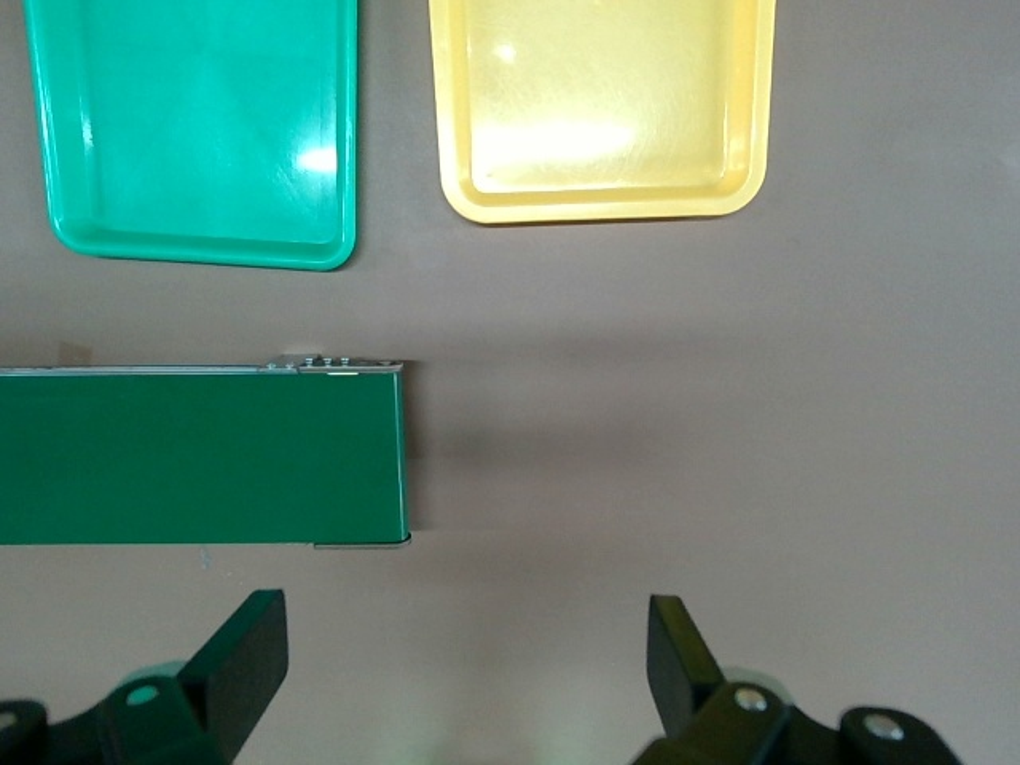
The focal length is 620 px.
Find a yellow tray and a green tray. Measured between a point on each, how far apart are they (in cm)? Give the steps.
Yellow tray: at (606, 104), depth ~ 51.0 cm
Green tray: at (200, 129), depth ~ 51.3 cm
Gap across the image ~ 34.1 cm
Depth gap = 51.3 - 51.0 = 0.3 cm
Distance = sqrt(gap across the image**2 + depth gap**2) = sqrt(34.1**2 + 0.3**2) = 34.1 cm
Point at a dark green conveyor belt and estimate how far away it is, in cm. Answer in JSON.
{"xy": [200, 455], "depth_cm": 50.7}
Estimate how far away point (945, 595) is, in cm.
62.0
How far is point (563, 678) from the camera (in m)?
0.641
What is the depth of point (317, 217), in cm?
53.0
